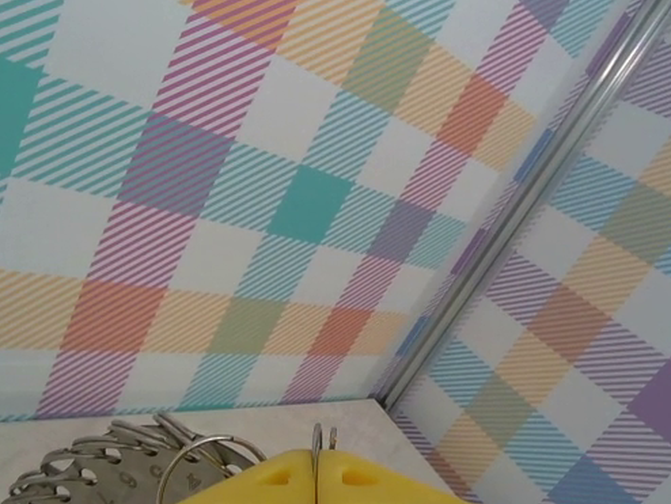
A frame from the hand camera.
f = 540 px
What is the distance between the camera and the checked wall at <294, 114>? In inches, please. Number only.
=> 21.4
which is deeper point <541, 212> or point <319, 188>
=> point <541, 212>
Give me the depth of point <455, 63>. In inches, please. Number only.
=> 24.9
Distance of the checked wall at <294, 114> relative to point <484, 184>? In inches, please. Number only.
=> 14.6
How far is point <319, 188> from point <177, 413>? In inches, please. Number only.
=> 13.1
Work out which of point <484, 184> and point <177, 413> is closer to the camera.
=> point <177, 413>
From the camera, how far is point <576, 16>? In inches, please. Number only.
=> 28.1
